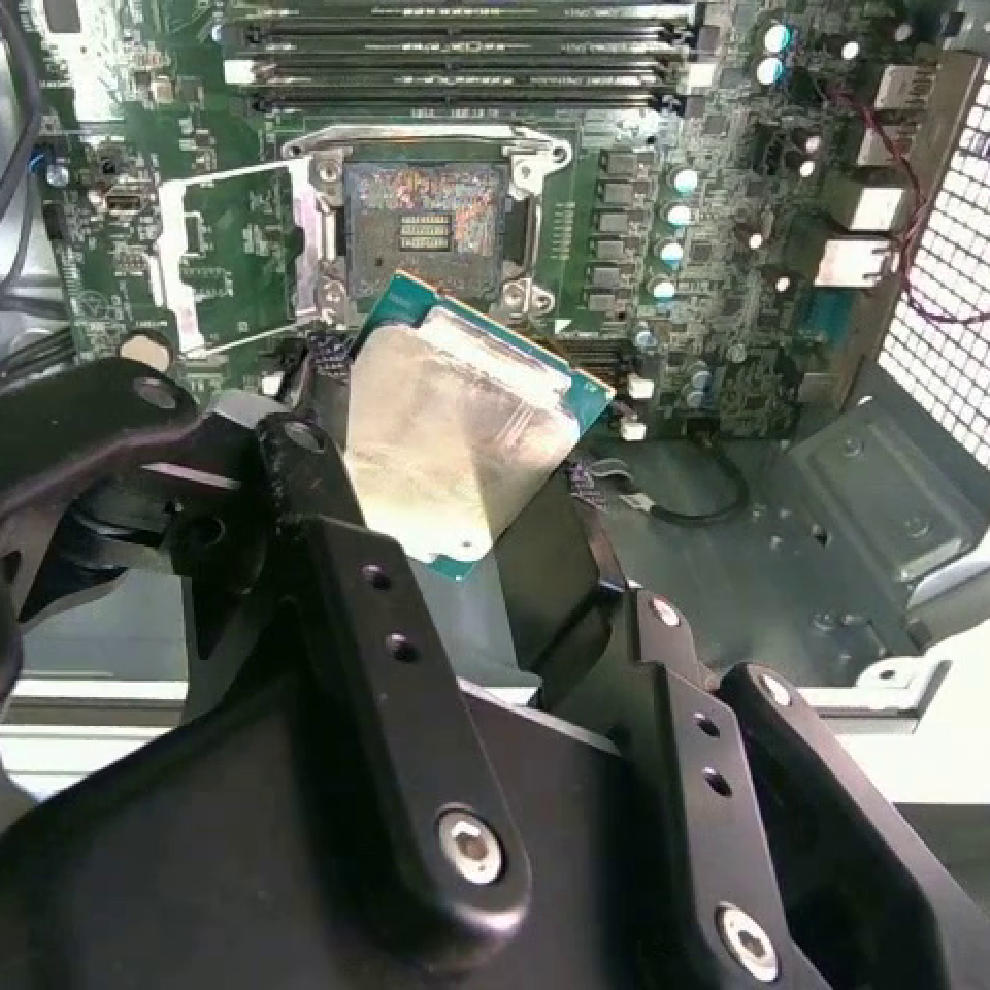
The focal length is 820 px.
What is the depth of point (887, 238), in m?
0.276
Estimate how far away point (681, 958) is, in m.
0.063
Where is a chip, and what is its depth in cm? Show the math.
Location: (452, 444)
Endpoints: (351, 376), (537, 487)
Size in the image = sqrt((537 - 351)^2 + (487 - 376)^2) = 217 px
Actual size: about 3.9 cm
Depth = focal length * actual size / size in the image = 820 * 3.9 / 217 = 14.7 cm
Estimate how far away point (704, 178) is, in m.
0.292
